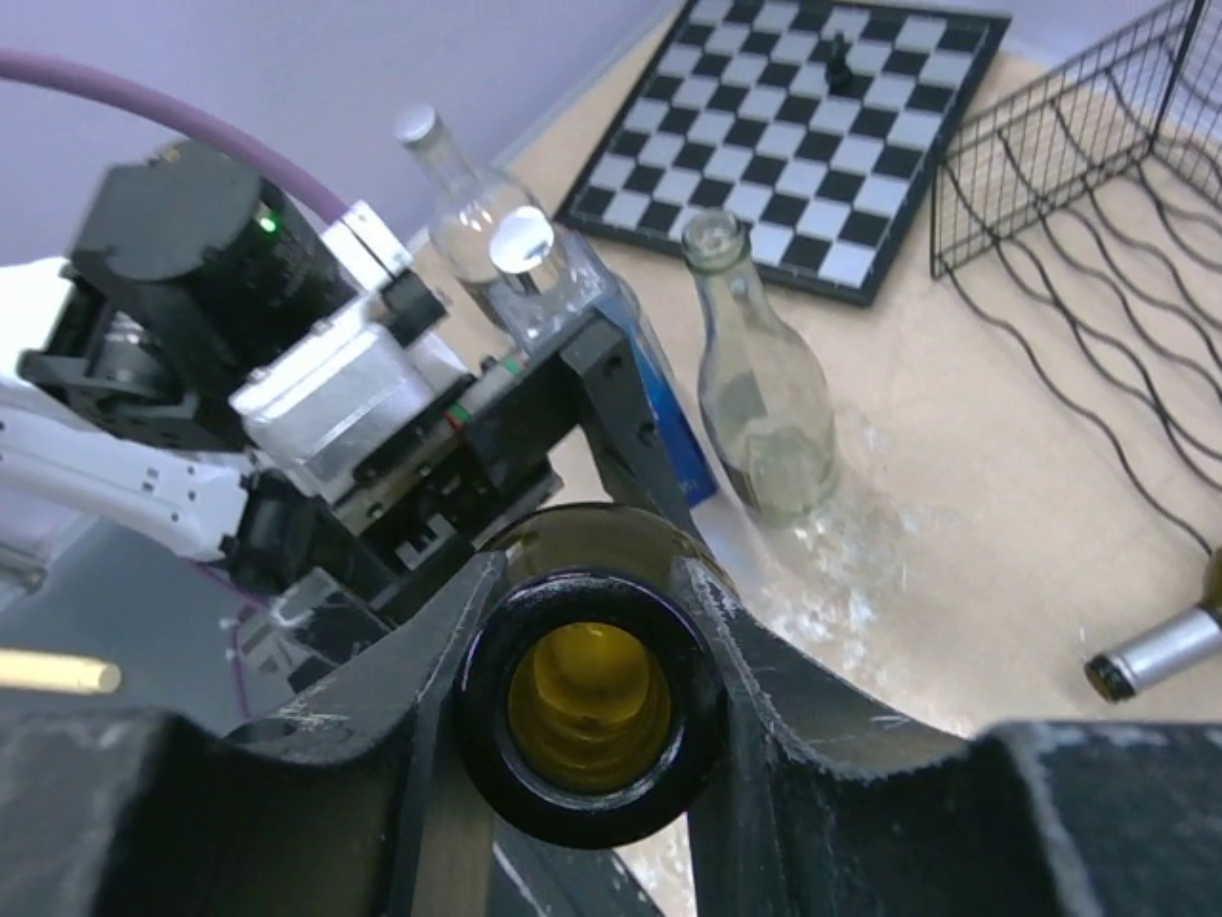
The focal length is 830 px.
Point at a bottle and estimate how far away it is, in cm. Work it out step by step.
Location: (764, 390)
Opposite edges: (700, 382), (809, 345)
Apparent size = √((809 - 700)² + (382 - 345)²) = 115 px
True size ≈ 6.6 cm
Depth = focal length × true size / apparent size = 830 × 6.6 / 115 = 47.6 cm
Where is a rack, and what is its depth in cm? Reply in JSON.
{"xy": [1163, 186], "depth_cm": 63.4}
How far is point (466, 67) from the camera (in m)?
0.843
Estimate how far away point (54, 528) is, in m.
0.846
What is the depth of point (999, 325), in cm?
63.3
